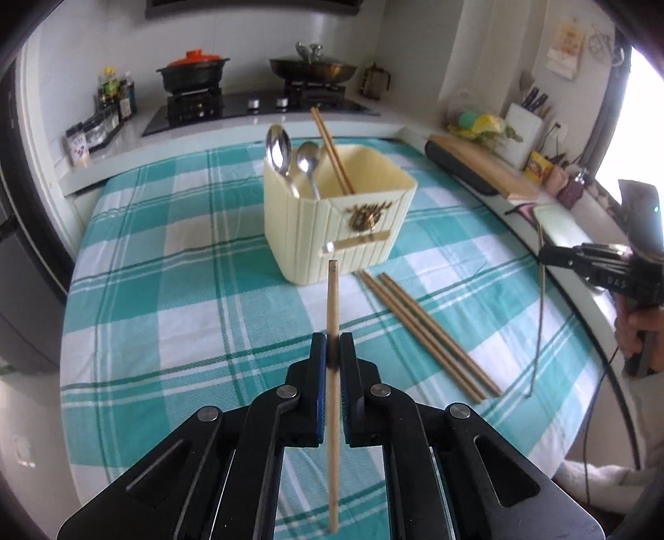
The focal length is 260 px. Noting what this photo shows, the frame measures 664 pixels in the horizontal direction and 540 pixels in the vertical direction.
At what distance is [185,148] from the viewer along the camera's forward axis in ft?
1.597

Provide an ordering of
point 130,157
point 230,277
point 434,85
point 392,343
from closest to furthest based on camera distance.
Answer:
1. point 392,343
2. point 230,277
3. point 130,157
4. point 434,85

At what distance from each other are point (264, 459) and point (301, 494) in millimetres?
186

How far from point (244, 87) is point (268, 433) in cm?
122.3

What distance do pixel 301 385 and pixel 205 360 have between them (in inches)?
7.66

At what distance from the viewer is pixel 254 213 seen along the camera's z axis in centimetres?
39.6

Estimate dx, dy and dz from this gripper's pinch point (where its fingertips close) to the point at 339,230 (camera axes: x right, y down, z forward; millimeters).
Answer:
(10, -81, 135)

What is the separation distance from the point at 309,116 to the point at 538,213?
65.7cm

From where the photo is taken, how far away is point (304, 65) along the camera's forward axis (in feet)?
1.961

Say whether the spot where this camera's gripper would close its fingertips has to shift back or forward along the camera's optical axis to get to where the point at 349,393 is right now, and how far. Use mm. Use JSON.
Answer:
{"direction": "back", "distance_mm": 48}

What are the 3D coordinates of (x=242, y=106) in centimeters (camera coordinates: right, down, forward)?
(-27.4, -52.8, 64.6)

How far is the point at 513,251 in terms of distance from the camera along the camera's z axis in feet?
1.475

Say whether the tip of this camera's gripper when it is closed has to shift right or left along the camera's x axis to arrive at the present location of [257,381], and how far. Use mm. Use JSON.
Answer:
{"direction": "left", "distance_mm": 72}

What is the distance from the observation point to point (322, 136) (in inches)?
12.19

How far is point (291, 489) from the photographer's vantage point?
0.166 meters

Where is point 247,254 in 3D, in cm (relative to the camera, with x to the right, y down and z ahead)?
(-11.2, -2.8, 33.7)

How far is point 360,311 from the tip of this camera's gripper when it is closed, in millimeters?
179

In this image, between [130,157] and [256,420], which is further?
[130,157]

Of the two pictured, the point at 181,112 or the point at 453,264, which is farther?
the point at 181,112

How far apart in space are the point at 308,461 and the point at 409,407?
0.178 meters

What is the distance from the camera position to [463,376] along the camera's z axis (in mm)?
259

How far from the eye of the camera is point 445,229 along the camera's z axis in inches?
17.66

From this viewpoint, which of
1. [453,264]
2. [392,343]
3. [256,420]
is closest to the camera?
[256,420]

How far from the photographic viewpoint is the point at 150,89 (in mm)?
640

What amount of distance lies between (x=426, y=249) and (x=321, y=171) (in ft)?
0.690

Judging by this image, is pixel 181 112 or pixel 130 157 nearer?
pixel 130 157

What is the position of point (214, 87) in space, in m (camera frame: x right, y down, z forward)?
(-0.377, -0.611, 0.610)
